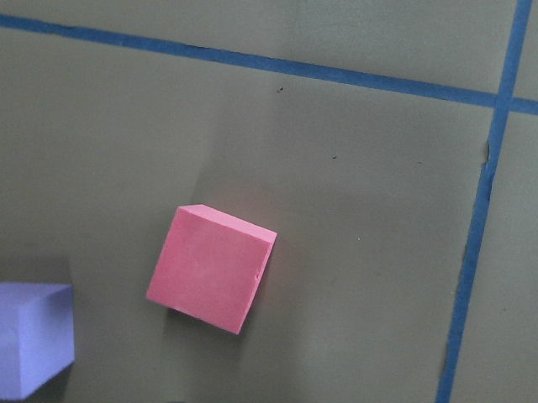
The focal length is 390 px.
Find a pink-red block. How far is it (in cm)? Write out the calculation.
Pixel: (213, 258)
Edges: (163, 247), (258, 284)
Apparent span = √((258 − 163)² + (284 − 247)²) = 102 px
Real span ≈ 6.3 cm
Depth = focal length × real span ÷ apparent span = 390 × 6.3 ÷ 102 = 24.1 cm
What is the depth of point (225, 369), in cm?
29.6
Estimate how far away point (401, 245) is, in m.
0.284
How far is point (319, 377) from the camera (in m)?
0.290
